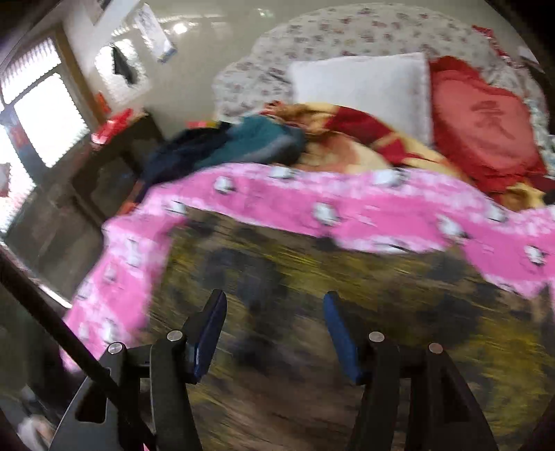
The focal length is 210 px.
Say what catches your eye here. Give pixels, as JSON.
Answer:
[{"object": "red heart cushion", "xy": [486, 121]}]

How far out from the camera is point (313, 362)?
0.417 feet

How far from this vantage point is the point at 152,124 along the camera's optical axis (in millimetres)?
1366

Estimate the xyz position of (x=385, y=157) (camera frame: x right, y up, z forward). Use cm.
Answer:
(21.4, 15.6, 34.6)

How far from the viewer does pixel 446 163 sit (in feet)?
0.814

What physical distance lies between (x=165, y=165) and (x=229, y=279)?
0.404 m

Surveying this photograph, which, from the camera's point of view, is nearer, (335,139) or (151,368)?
(151,368)

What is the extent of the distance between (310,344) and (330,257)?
0.296 ft

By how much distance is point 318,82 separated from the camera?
0.468 meters

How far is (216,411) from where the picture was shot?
0.385 ft

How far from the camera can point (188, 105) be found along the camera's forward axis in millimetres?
1168

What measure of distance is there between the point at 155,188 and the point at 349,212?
46.0 cm

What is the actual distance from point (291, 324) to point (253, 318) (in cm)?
3.1

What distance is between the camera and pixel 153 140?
4.776 feet

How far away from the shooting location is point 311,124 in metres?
0.463

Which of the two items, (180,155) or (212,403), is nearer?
(212,403)

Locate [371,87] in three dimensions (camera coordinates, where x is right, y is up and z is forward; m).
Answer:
(0.242, 0.375, 0.390)

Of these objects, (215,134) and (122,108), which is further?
(122,108)
